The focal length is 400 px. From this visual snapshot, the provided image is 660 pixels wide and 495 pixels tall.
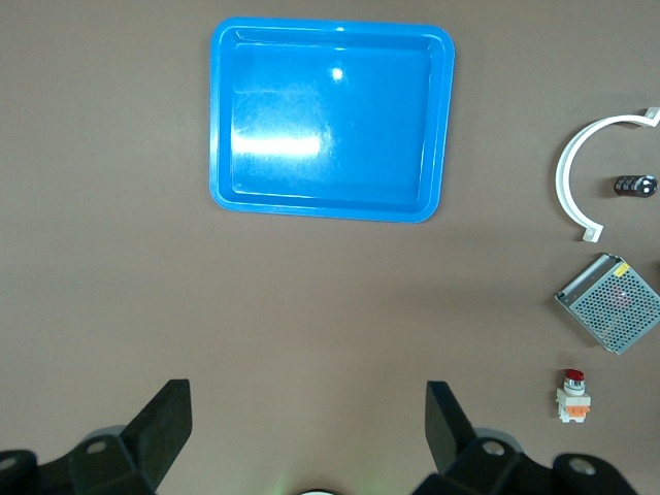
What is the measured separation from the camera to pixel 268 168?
0.601 m

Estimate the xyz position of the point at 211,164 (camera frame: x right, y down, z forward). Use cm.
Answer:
(-17.6, -12.7, 58.0)

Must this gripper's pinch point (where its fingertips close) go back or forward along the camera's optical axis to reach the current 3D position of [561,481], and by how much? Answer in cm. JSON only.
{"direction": "back", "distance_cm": 7.1}

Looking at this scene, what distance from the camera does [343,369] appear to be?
0.654 metres

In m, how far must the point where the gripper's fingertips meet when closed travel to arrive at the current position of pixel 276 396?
0.542

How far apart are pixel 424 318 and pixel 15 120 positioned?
70.0 cm

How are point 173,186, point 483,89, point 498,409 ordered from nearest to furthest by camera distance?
point 483,89 → point 173,186 → point 498,409

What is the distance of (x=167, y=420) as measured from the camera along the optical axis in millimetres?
129

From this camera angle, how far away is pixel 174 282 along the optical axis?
64.1 cm

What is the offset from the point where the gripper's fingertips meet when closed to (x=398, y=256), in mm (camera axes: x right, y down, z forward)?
(111, -56, 451)

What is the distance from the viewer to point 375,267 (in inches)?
24.43

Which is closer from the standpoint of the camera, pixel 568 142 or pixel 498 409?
pixel 568 142

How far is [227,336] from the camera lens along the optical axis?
65.3 centimetres

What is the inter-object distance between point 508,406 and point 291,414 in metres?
0.360

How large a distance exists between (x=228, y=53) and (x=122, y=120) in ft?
0.632

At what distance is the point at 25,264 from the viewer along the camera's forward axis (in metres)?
0.647

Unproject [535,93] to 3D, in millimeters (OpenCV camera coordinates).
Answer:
(288, -226, 564)

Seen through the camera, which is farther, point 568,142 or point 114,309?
point 114,309

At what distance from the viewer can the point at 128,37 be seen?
0.577 m

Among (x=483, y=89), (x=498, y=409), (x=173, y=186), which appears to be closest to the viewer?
(x=483, y=89)

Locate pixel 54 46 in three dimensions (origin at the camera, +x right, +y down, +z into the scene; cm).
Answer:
(-41.1, -30.2, 58.4)

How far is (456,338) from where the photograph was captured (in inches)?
24.99

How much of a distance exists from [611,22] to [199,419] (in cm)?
86.8

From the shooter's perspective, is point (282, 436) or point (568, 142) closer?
point (568, 142)

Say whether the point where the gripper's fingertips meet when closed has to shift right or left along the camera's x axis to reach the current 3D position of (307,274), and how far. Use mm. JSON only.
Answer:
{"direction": "left", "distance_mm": 29}

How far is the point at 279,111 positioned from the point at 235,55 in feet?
0.331

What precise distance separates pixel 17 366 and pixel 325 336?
0.536 meters
